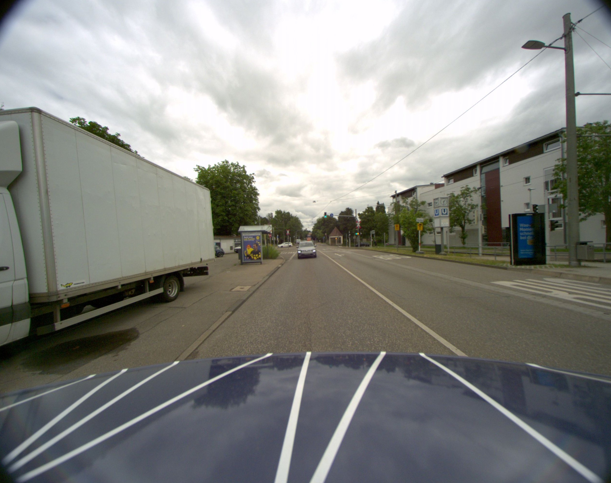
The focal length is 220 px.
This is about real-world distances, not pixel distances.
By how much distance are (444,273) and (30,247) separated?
12870 millimetres

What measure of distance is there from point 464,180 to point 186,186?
3522cm

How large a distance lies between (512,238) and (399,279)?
216 inches

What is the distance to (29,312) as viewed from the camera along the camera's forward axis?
296cm

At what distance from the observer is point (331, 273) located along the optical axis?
1129cm

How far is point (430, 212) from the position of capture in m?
37.6

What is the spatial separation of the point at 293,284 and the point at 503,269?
9418mm

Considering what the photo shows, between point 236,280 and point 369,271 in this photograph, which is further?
point 369,271

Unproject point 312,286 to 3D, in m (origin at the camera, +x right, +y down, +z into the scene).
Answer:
(0.25, 1.71, 8.36)

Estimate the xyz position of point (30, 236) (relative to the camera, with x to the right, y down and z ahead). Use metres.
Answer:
(-3.64, -0.07, 2.97)

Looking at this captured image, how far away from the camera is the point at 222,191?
123ft

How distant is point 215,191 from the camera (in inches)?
1525

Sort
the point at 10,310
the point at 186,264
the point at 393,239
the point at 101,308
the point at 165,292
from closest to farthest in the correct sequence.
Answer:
the point at 10,310 → the point at 101,308 → the point at 165,292 → the point at 186,264 → the point at 393,239

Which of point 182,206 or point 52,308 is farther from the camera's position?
point 182,206

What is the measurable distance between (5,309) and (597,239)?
32152mm

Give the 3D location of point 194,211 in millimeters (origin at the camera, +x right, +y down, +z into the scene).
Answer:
(-3448, -927, 6901)

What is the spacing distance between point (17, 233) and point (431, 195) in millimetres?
43090

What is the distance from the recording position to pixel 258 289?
785 cm

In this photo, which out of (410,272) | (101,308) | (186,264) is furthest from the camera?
(410,272)

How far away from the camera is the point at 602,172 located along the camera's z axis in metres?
15.1

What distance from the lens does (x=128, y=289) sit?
4268 millimetres

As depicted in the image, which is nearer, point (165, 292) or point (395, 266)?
point (165, 292)

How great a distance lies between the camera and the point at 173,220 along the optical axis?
229 inches
